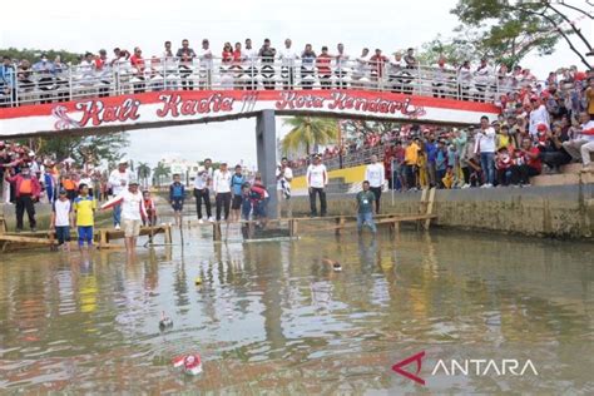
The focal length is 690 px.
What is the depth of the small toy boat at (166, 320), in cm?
671.5
